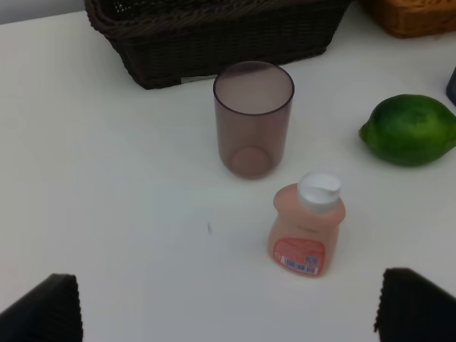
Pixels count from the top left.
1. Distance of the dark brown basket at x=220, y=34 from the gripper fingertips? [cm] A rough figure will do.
40 centimetres.
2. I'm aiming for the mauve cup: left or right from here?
Right.
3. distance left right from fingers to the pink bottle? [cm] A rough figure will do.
Right by 6 centimetres.
